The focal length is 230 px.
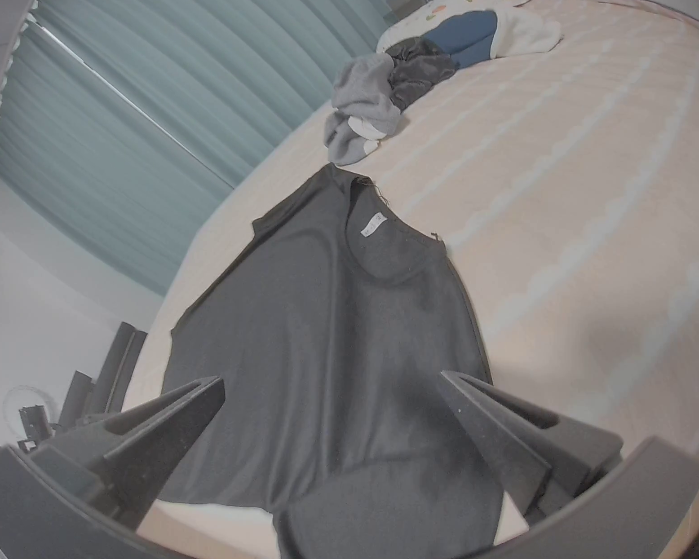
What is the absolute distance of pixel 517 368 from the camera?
11.8 cm

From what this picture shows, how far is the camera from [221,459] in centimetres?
20.4

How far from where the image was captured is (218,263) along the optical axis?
22.99 inches

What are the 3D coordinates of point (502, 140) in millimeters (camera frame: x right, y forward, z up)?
(168, 202, 144)

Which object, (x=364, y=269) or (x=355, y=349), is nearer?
(x=355, y=349)

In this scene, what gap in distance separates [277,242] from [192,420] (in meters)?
0.350

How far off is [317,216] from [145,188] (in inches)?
75.50

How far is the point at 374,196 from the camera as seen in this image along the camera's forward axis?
0.282m

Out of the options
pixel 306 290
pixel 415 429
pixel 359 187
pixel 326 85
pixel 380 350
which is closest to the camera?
pixel 415 429

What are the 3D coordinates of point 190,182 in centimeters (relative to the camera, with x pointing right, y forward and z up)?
(-118.5, 141.1, 71.6)

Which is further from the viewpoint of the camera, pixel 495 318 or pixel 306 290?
pixel 306 290

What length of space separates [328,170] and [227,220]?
25.34 inches

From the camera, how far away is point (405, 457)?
0.123 meters

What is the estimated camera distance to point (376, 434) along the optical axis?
0.464 feet

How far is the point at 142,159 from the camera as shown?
3.792 feet

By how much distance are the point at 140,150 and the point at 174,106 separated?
1.434 feet

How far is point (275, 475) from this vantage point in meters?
0.164

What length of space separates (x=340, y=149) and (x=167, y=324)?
0.783 metres

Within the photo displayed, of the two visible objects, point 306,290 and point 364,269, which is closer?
point 364,269

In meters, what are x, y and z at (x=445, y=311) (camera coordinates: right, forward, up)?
(0.068, 0.160, -0.023)

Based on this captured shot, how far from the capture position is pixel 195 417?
66 mm

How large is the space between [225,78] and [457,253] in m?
1.659

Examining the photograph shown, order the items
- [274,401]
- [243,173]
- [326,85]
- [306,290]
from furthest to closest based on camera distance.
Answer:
1. [243,173]
2. [326,85]
3. [306,290]
4. [274,401]
